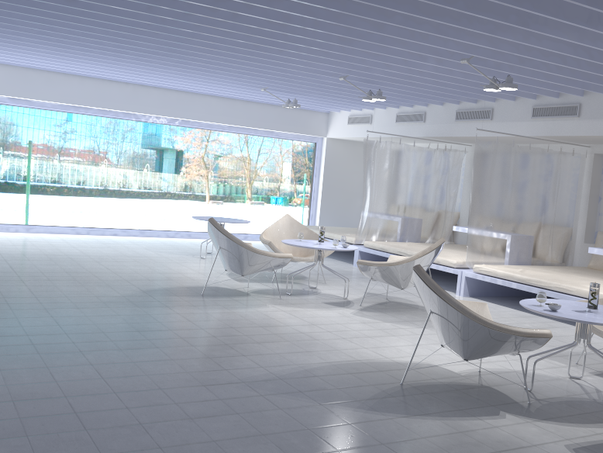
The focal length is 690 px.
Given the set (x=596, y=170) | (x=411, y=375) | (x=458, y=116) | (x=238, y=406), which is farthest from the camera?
(x=458, y=116)

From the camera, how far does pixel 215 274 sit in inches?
317

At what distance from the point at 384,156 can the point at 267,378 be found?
250 inches

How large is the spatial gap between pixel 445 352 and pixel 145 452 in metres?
2.87

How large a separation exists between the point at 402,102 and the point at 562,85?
9.28 ft

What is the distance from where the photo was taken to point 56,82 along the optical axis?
1038 cm

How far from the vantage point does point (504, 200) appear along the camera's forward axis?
27.2 ft

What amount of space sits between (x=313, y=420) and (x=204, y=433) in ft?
1.94

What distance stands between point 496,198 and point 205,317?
4.17 metres

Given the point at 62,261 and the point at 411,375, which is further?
the point at 62,261

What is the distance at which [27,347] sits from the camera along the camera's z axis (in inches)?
173

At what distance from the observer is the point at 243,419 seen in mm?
3457

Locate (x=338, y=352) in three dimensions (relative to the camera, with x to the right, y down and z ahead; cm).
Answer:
(27, 90, 495)

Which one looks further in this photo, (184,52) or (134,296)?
(184,52)

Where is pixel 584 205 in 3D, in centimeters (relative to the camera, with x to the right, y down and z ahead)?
(374, -28, 899)

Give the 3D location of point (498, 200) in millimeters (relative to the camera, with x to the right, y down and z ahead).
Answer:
(2387, -314, 8258)

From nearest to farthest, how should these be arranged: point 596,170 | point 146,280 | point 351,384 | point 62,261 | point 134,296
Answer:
point 351,384 < point 134,296 < point 146,280 < point 62,261 < point 596,170

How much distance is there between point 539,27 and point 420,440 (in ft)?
10.6

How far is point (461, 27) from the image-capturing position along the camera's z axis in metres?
5.12

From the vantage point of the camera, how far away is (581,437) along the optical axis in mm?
3612

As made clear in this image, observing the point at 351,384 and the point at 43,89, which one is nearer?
the point at 351,384

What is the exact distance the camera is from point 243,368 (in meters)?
4.35

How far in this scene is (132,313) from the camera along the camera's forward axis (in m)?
5.62
